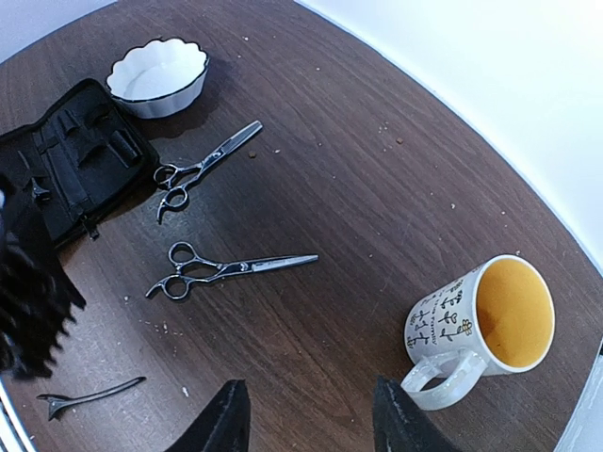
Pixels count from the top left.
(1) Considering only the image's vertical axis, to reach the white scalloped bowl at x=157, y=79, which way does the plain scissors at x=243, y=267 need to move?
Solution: Up
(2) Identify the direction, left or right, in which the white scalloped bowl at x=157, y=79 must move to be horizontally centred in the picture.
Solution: Right
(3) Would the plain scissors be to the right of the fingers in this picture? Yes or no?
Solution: No
